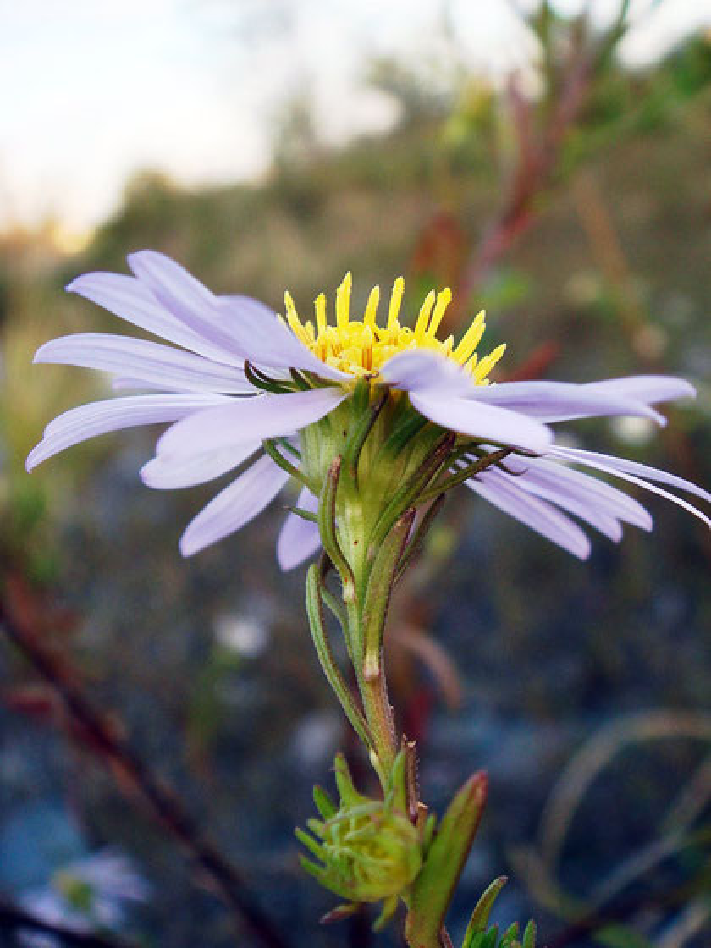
**How long is the aster flower at (332, 393) at its longest point, in inches?**
1.5 inches.

